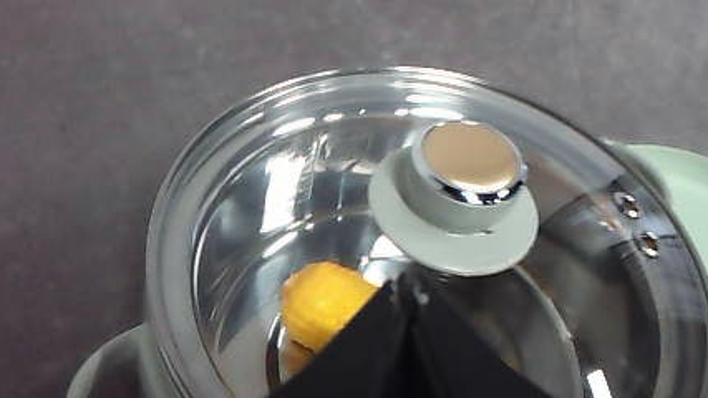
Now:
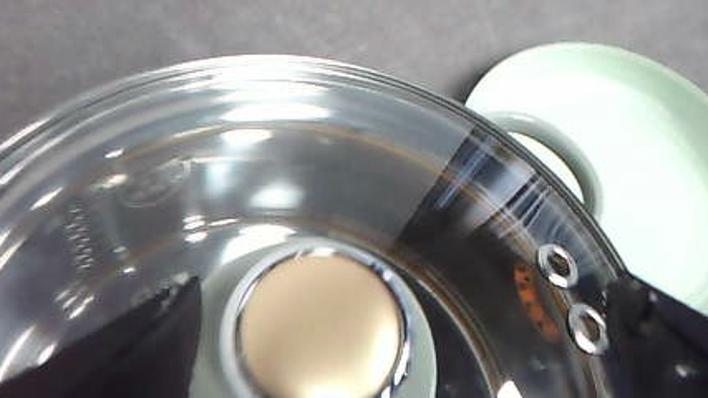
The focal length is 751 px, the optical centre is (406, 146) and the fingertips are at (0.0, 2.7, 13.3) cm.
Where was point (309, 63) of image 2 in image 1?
[464, 79]
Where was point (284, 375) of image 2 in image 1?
[448, 172]
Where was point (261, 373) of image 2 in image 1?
[436, 169]
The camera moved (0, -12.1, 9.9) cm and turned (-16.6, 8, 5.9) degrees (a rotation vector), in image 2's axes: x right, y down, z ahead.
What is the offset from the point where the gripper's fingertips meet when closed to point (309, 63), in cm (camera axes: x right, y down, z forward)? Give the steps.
Same point in image 1: (464, 79)
Lens distortion: small
Corrected for the turn = (464, 79) rotated by (16.6, -8, -5.9) degrees = (339, -153)
Shift in y = -153 - 63 = -216 px
Pixels from centre = -153 - 146 = -299 px
Depth = (focal length * move down - pixels from centre * move ahead) / shift = (751 * (-12.1) - (-299) * 9.9) / (-216) = (-9087.1 - (-2960.1)) / (-216) = -6127 / (-216) = 28.4 cm
Right of the camera = (x - centre x) * depth / focal length = (309 - 406) * 28.4 / 751 = -3.7 cm
Down from the camera = (y - centre y) * depth / focal length = (63 - 146) * 28.4 / 751 = -3.1 cm
From the fingertips = (right, down, depth) - fingertips = (-3.7, -3.1, 28.4) - (0.0, 2.7, 13.3) = (-3.7, -5.8, 15.1) cm
If I closed now, would that point be between the fingertips? no
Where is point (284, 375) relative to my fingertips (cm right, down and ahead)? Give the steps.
Same point in image 1: (448, 172)
Lens distortion: small
Corrected for the turn = (448, 172) rotated by (16.6, -8, -5.9) degrees = (333, -49)
Shift in y = -49 - 375 = -424 px
Pixels from centre = -49 - 146 = -195 px
Depth = (focal length * move down - pixels from centre * move ahead) / shift = (751 * (-12.1) - (-195) * 9.9) / (-424) = (-9087.1 - (-1930.5)) / (-424) = -7156.6 / (-424) = 16.9 cm
Right of the camera = (x - centre x) * depth / focal length = (284 - 406) * 16.9 / 751 = -2.7 cm
Down from the camera = (y - centre y) * depth / focal length = (375 - 146) * 16.9 / 751 = 5.2 cm
From the fingertips = (right, down, depth) - fingertips = (-2.7, 5.2, 16.9) - (0.0, 2.7, 13.3) = (-2.7, 2.5, 3.6) cm
If I closed now, would that point be between the fingertips? no
